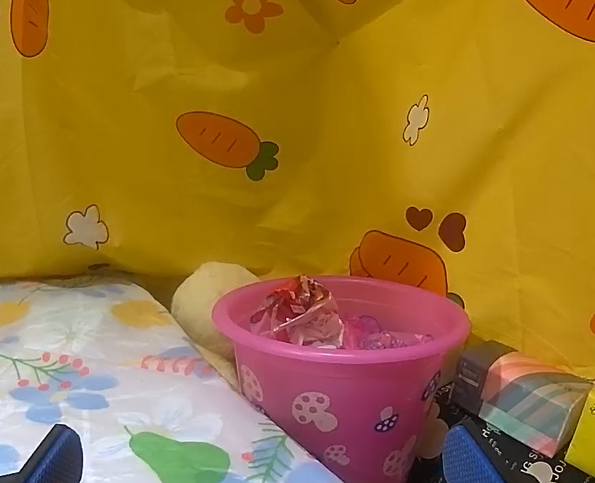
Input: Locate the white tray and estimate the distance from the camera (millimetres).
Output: not in frame
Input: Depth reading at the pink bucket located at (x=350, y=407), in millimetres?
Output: 319 millimeters
